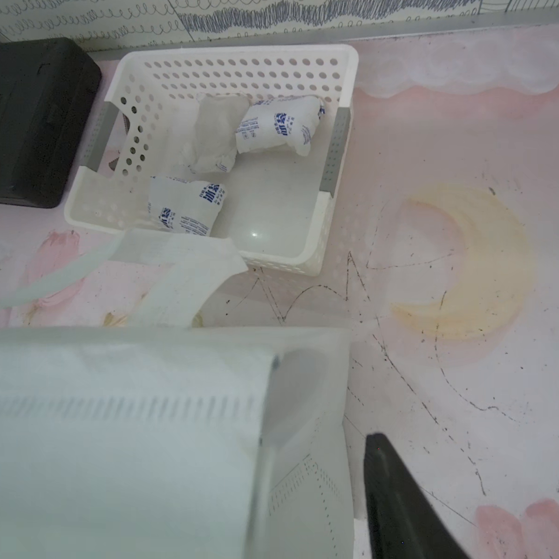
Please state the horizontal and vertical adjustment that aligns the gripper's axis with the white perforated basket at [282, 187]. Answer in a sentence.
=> Lining the jaws up with the white perforated basket requires a translation of 3.7 cm to the left and 0.5 cm up.
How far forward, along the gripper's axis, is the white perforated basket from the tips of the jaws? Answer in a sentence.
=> The white perforated basket lies ahead of the gripper tips, along the gripper axis, by 32.1 cm.
